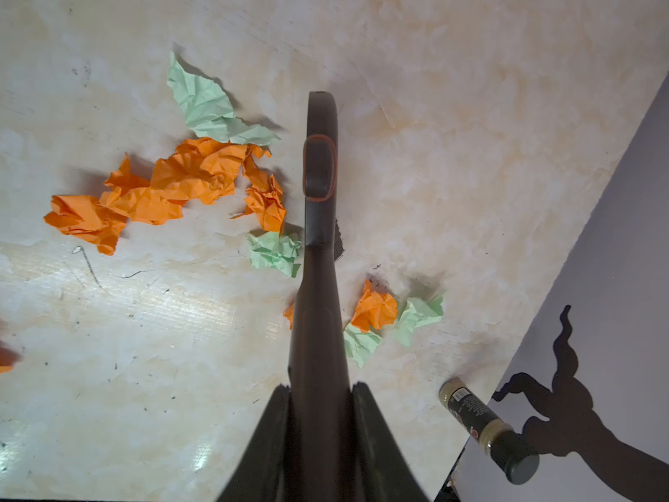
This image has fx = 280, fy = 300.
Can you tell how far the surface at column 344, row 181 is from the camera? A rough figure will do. 0.27 meters
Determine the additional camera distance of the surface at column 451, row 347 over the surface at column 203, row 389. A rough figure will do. 0.10 meters
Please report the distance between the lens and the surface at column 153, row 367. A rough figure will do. 0.26 meters
